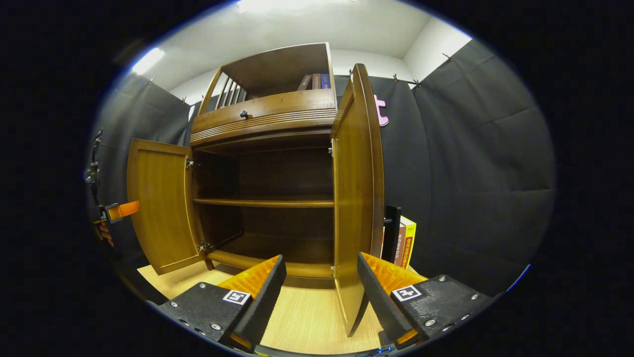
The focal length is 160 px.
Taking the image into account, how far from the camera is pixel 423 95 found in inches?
33.70

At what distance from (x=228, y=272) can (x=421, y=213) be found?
46.60 inches

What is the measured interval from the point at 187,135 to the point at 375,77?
1646 mm

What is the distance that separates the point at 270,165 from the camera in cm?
82.2

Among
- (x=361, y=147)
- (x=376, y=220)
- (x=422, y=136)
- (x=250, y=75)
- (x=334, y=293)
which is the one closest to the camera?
(x=376, y=220)

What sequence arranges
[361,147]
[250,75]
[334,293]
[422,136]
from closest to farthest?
1. [361,147]
2. [334,293]
3. [250,75]
4. [422,136]

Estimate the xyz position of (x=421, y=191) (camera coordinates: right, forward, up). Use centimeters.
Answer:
(68.0, 88.1, -6.6)

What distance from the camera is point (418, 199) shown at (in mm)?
883

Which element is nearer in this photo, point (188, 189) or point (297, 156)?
point (188, 189)

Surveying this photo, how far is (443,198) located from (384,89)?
985 millimetres

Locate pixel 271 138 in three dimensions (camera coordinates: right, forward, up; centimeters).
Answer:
(-15.6, 49.0, 16.4)

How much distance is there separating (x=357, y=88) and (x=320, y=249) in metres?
0.707

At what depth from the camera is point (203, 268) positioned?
0.506 meters

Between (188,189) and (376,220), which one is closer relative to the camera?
(376,220)

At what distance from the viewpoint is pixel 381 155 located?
0.446ft

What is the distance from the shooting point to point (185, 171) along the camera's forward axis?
1.532 feet

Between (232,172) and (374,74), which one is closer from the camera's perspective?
(232,172)

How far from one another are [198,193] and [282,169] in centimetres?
44.7

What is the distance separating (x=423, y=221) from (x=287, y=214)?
88.5 centimetres

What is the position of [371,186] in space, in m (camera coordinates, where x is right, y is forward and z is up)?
(0.049, 0.141, -0.004)

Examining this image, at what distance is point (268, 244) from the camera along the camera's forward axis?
72.3cm

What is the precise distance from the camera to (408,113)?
91.3 cm

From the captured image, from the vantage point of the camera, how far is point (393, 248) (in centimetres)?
16.6
